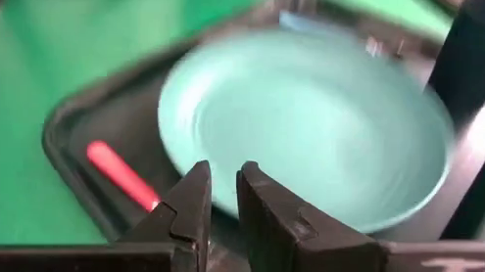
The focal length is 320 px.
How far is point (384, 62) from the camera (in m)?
0.34
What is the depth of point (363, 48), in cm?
36.3
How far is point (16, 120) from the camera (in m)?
0.35
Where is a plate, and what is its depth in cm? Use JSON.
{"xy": [280, 98], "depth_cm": 35.5}
